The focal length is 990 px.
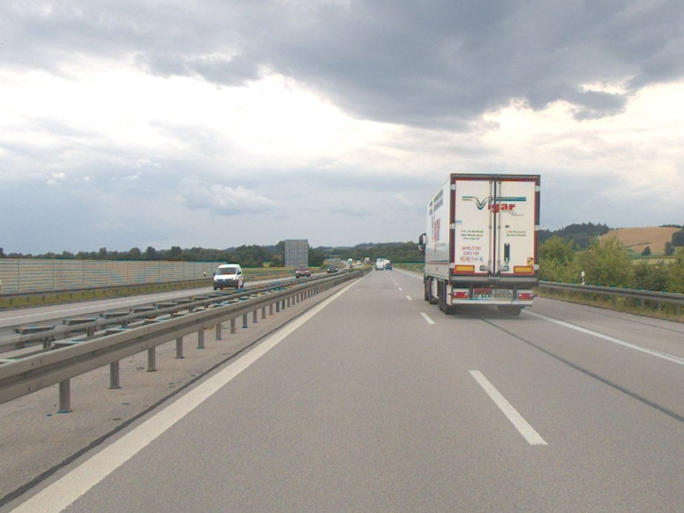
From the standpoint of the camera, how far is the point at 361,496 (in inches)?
260

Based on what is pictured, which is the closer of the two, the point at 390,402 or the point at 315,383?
the point at 390,402

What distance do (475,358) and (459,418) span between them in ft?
21.0

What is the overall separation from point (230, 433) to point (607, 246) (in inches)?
1617

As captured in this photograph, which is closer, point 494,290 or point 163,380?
point 163,380

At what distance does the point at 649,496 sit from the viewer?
6420 millimetres

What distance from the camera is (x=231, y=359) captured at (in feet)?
51.1

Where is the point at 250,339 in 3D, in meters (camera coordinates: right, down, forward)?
(-1.78, 1.56, 19.50)

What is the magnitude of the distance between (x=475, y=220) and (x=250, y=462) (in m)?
20.4

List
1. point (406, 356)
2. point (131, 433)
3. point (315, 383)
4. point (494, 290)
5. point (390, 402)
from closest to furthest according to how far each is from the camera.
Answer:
point (131, 433) → point (390, 402) → point (315, 383) → point (406, 356) → point (494, 290)

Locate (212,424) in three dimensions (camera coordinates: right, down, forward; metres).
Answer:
(-1.22, 1.52, 9.46)

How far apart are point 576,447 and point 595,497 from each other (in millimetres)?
1798

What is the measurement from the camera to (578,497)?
6.43 metres

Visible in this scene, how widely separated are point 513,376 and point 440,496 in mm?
7069

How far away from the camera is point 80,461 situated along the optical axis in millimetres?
7688

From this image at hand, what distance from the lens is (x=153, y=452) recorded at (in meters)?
8.08

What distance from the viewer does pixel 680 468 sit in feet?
24.0

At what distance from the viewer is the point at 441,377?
1336 cm

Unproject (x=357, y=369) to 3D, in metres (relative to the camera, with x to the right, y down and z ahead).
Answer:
(0.24, 1.56, 14.34)

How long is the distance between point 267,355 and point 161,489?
31.6 ft

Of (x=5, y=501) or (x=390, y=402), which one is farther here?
(x=390, y=402)

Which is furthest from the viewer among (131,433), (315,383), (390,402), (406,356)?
(406,356)

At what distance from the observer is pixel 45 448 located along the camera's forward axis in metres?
8.28
